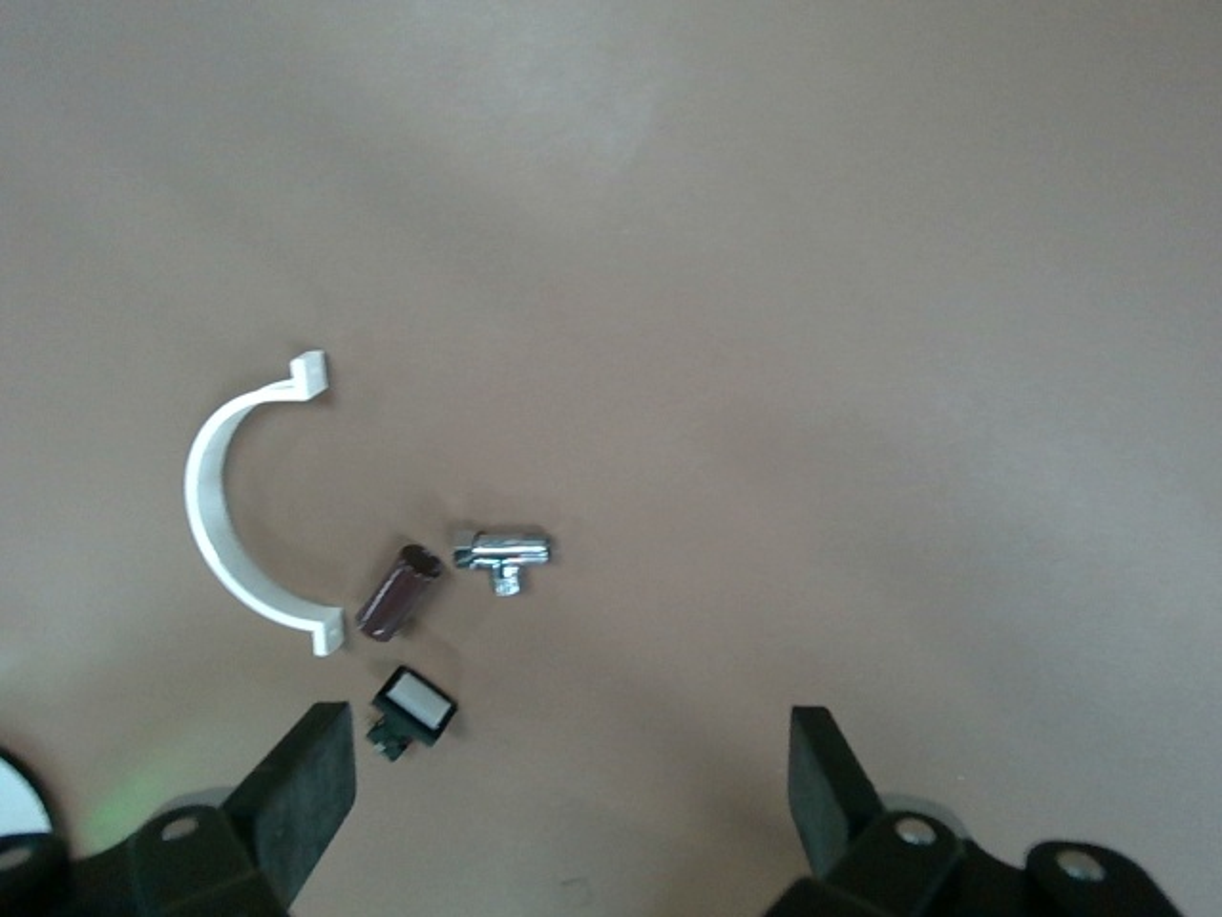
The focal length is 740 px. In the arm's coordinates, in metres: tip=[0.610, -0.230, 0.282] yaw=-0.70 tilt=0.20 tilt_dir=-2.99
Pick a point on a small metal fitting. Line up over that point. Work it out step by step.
Small metal fitting: pixel (499, 553)
Going straight down, the gripper lands at: (661, 457)
Offset right in the picture: about -0.099 m
Offset up in the picture: about -0.057 m
Picture right, in the arm's axes = (cos(yaw), sin(yaw)) = (cos(-0.70), sin(-0.70)) = (0.765, -0.644)
Picture up, in the arm's axes = (-sin(yaw), cos(yaw)) = (0.644, 0.765)
Move = offset right * picture right + offset up * picture up = -0.099 * (0.765, -0.644) + (-0.057) * (0.644, 0.765) = (-0.112, 0.020) m
Target = tip + move = (0.610, -0.230) + (-0.112, 0.020) = (0.498, -0.210) m
Distance to move = sqrt((-0.112)^2 + 0.020^2) = 0.114 m
Already lined up (within 0.02 m)? 0.114 >= 0.02, so no
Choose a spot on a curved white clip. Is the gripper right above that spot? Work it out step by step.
Curved white clip: pixel (214, 530)
Going straight down, the gripper lands at: (661, 457)
Offset right in the picture: about -0.297 m
Offset up in the picture: about -0.051 m
Picture right, in the arm's axes = (cos(yaw), sin(yaw)) = (cos(-0.70), sin(-0.70)) = (0.765, -0.644)
Picture up, in the arm's axes = (-sin(yaw), cos(yaw)) = (0.644, 0.765)
Move = offset right * picture right + offset up * picture up = -0.297 * (0.765, -0.644) + (-0.051) * (0.644, 0.765) = (-0.260, 0.152) m
Target = tip + move = (0.610, -0.230) + (-0.260, 0.152) = (0.350, -0.078) m
Distance to move = sqrt((-0.260)^2 + 0.152^2) = 0.301 m
Lined up (within 0.02 m)? 0.301 >= 0.02, so no
